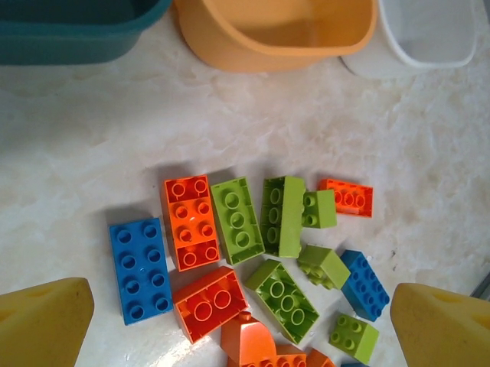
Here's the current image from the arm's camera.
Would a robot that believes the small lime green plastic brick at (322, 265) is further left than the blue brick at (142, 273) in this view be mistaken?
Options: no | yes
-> yes
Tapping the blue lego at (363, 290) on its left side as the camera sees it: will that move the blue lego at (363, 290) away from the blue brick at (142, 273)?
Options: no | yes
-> yes
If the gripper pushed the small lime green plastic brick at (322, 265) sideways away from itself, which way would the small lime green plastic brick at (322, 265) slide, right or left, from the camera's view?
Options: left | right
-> right
